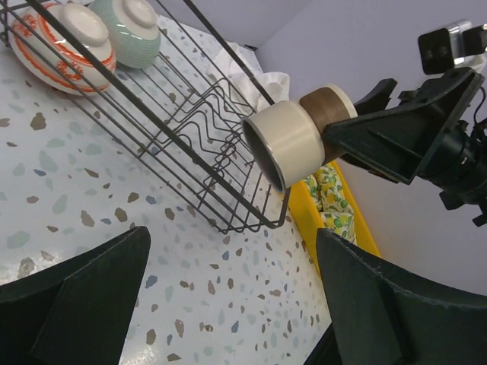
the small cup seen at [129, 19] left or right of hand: Left.
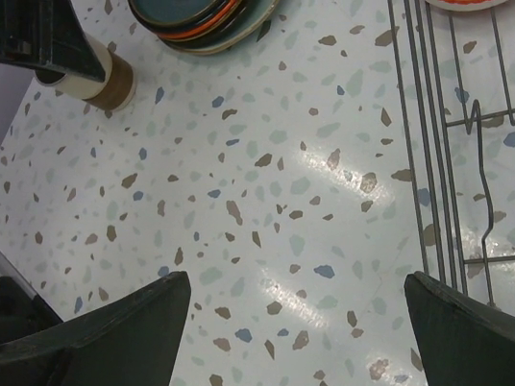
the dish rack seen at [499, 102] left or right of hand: Right.
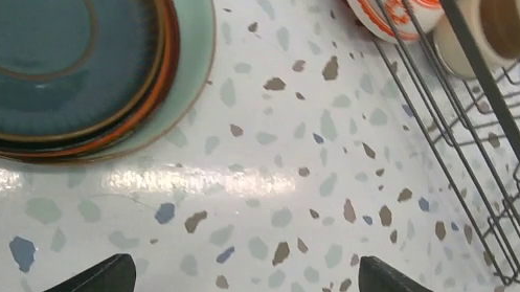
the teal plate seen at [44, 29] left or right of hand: Left.
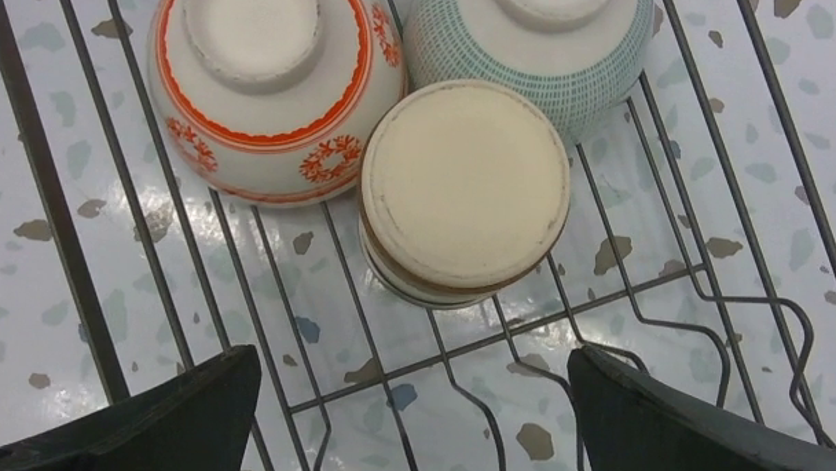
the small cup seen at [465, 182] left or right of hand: Right.
